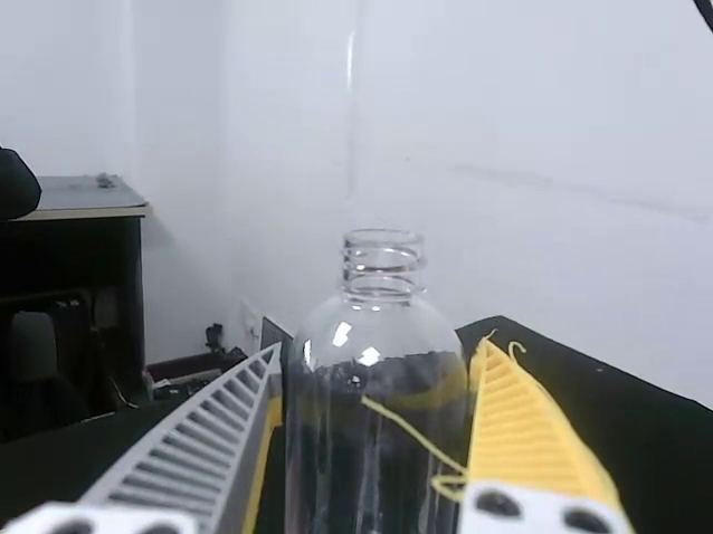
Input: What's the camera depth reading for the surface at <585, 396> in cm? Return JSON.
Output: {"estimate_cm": 57.5}
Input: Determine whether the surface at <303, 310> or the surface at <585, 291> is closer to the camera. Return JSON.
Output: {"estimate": "surface at <585, 291>"}
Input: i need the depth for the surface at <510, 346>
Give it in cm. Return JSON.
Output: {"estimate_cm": 65.8}
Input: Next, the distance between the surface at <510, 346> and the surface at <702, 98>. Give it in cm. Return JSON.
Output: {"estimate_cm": 34.6}
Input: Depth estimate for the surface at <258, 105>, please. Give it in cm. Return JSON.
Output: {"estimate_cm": 137.1}
